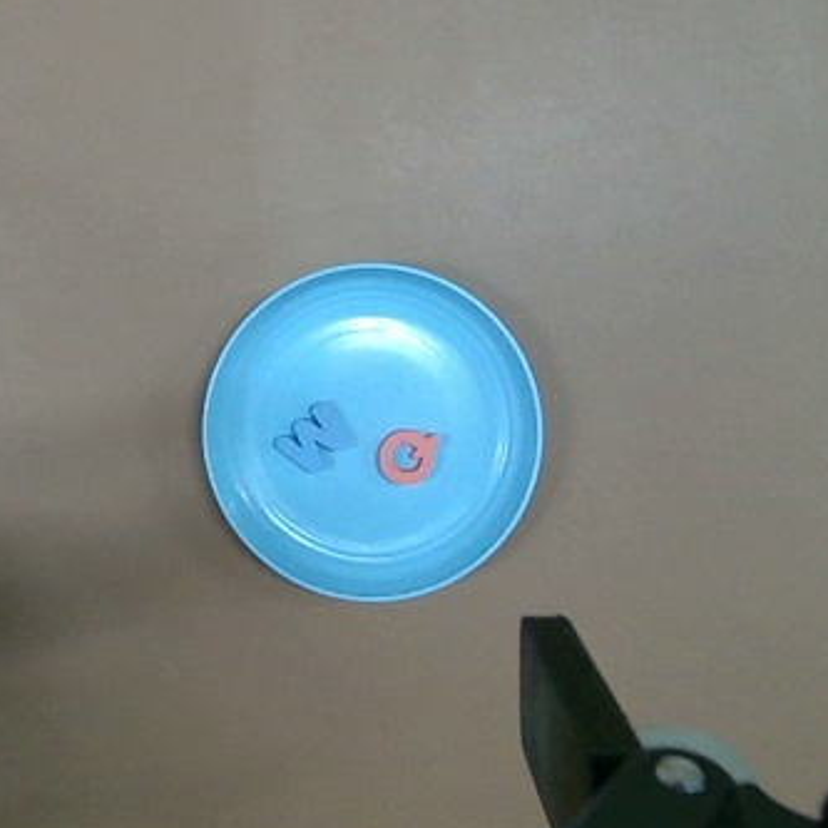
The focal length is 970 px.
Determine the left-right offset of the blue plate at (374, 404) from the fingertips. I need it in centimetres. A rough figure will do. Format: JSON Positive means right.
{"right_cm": 6}

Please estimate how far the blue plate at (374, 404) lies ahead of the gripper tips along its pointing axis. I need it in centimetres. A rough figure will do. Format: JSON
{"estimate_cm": 41}

